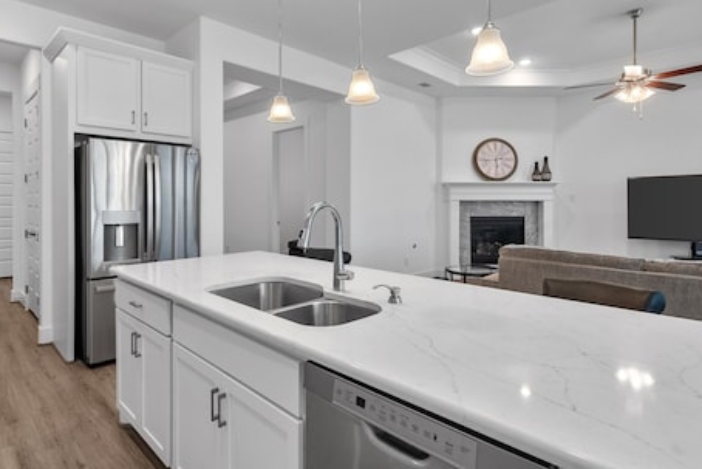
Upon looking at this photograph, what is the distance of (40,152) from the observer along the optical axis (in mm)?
3507

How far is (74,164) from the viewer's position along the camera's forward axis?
2.97 meters

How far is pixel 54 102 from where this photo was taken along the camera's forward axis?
325 cm

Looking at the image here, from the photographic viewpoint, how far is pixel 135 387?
208cm

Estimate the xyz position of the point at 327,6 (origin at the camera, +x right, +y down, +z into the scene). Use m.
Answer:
(-0.20, -1.83, 3.28)

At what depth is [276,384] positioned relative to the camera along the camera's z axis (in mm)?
1246

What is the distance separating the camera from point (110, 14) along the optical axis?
10.9ft

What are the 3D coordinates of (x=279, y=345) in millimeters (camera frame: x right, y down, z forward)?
(-203, 306, 1198)

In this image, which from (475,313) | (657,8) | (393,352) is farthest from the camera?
(657,8)

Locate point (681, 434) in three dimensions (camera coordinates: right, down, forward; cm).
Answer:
(54, 32, 76)

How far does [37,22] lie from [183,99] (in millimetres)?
1270

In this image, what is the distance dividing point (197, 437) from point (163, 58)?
2897 millimetres

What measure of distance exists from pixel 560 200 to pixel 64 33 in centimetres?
627

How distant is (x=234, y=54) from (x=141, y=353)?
272 cm

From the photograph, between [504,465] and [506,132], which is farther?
[506,132]

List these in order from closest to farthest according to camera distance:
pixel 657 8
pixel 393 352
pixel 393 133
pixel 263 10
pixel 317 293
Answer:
pixel 393 352 < pixel 317 293 < pixel 263 10 < pixel 657 8 < pixel 393 133

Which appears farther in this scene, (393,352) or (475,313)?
(475,313)

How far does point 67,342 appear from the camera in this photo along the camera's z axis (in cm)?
314

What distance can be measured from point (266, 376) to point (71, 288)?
99.0 inches

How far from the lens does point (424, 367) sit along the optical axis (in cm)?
100

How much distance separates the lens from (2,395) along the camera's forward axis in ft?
8.62

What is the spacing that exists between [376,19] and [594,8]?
80.5 inches
